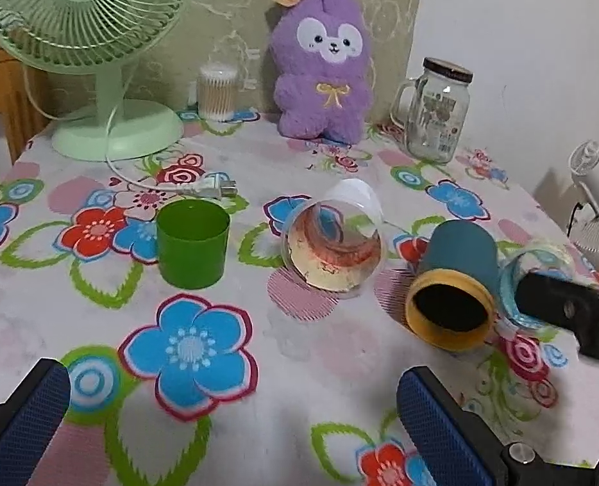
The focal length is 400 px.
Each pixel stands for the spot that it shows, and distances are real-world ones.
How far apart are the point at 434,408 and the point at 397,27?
614 millimetres

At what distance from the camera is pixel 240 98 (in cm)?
57.4

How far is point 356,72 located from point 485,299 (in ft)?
1.202

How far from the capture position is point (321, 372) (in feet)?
0.788

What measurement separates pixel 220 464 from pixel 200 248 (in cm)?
13.8

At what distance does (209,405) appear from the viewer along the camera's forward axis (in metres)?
0.207

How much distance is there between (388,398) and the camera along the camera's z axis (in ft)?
0.762

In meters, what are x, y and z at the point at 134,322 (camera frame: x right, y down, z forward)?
(-0.108, 0.053, 0.241)

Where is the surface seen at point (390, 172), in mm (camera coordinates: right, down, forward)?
(118, -89, 490)

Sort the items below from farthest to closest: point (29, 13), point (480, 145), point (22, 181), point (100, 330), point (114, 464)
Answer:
point (480, 145) > point (22, 181) > point (29, 13) > point (100, 330) > point (114, 464)

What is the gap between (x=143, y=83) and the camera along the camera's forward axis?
519mm

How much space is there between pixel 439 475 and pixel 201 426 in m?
0.148

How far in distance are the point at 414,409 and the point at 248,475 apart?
0.118 metres

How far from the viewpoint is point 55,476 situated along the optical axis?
14.8cm

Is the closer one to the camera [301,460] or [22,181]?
[301,460]

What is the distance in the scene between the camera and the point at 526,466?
0.216 feet

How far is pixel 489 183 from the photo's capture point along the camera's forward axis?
0.536 meters

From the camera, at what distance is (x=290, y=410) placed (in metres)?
0.214

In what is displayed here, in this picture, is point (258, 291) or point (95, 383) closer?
point (95, 383)

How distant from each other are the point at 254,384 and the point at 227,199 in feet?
0.672

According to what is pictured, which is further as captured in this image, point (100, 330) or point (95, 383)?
point (100, 330)

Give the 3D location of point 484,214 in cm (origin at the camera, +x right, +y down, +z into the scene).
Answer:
(23.3, -3.5, 45.4)

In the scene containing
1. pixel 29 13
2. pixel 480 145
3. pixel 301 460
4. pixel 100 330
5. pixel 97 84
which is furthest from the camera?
pixel 480 145
